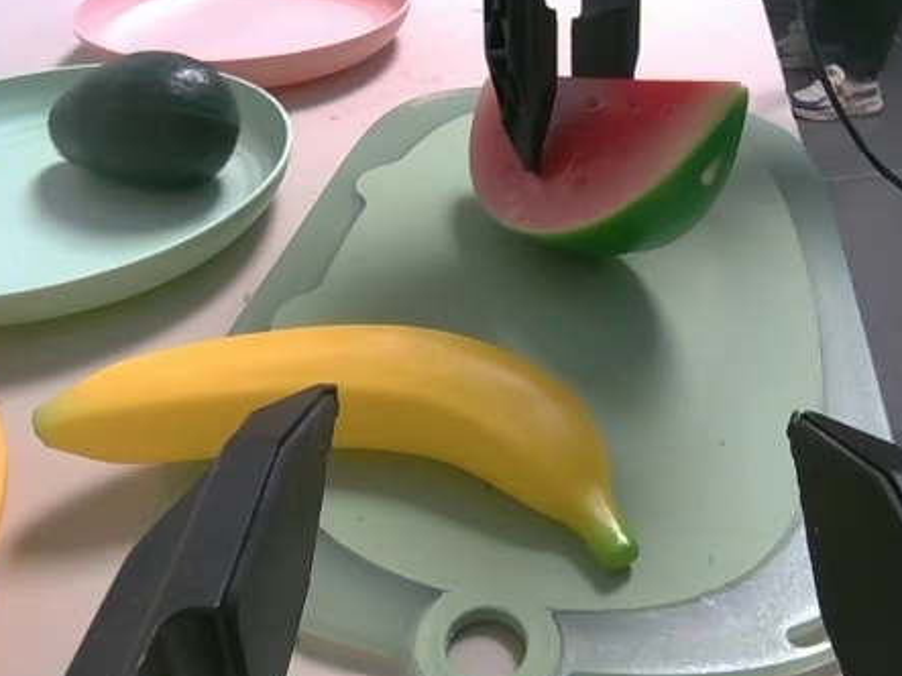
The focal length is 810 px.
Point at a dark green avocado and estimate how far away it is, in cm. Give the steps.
Location: (151, 121)
Opposite edges: (49, 120), (237, 120)
Size in pixels = 237 - 49 = 188 px
Physical size ≈ 7.4 cm
Depth = focal length × physical size / size in pixels = 810 × 7.4 / 188 = 31.9 cm
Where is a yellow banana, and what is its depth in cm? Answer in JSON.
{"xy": [453, 400], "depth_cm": 20.3}
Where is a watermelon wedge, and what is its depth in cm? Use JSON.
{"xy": [640, 155], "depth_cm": 25.2}
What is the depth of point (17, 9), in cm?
52.3
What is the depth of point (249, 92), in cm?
36.4
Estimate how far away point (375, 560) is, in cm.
19.8
